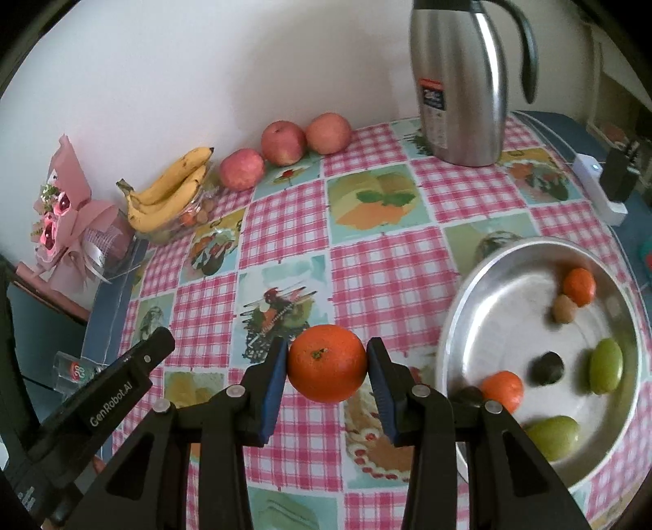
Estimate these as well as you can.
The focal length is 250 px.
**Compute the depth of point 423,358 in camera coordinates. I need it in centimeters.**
19.4 centimeters

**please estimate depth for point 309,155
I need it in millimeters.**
390 millimeters

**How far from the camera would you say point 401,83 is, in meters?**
0.310 meters

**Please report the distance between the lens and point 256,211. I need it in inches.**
13.9 inches

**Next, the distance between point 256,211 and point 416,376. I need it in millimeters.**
304 millimeters

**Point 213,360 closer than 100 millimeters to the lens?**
Nope

